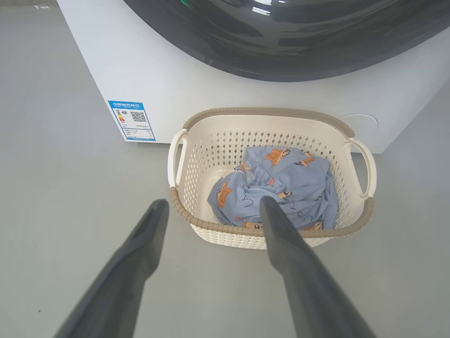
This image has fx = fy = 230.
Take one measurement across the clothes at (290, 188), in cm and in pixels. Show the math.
Physical size ≈ 20.2 cm
Edge pixels: (214, 184), (336, 191)
Apparent size = √((336 - 214)² + (191 - 184)²) = 122 px
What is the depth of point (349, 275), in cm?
36.8
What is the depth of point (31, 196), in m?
0.45
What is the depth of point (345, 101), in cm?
37.8
